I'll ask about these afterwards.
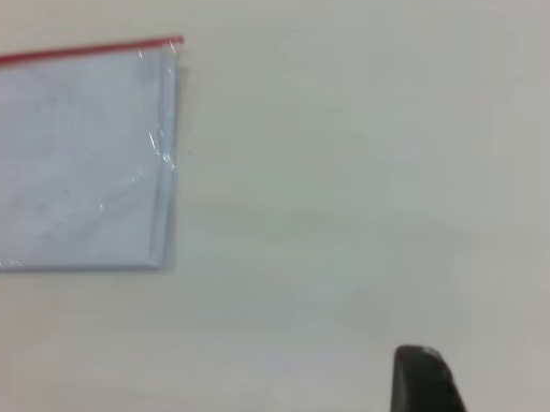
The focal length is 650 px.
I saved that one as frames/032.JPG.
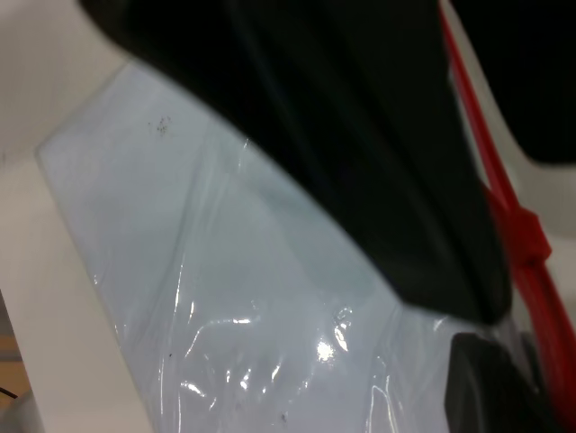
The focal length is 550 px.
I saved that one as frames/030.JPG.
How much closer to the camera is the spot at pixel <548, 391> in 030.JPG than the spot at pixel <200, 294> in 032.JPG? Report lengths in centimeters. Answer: 36.6 centimetres.
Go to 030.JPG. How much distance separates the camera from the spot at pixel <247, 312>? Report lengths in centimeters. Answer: 23.1 centimetres.
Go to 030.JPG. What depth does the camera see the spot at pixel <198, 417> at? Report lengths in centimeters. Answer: 23.1 centimetres.
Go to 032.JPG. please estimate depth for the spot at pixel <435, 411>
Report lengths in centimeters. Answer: 9.7 centimetres.
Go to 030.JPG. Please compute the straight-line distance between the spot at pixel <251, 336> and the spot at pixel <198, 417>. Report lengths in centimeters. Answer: 4.1 centimetres.
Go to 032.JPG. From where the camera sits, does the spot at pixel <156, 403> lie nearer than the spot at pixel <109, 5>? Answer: Yes.
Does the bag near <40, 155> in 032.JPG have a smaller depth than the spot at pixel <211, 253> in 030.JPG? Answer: No.
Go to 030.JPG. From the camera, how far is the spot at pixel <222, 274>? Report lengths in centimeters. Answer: 24.0 centimetres.
